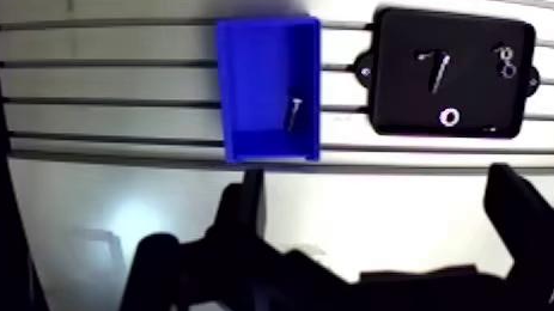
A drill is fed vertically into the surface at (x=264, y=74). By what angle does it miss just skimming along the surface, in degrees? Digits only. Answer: 89
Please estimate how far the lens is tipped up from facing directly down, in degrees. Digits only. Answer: 22
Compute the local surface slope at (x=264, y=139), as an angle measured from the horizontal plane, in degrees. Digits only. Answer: 67
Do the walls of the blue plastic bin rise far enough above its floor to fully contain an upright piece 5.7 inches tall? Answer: No
